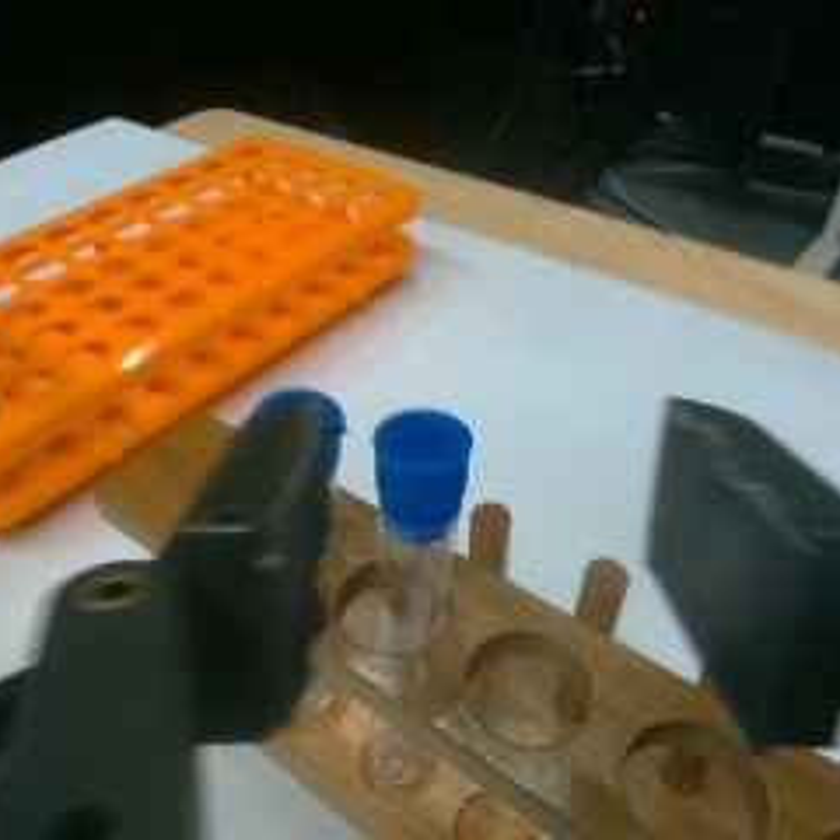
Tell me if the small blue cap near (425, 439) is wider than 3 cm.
No.
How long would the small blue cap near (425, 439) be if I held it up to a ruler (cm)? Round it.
2
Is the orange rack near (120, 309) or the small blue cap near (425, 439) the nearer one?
small blue cap
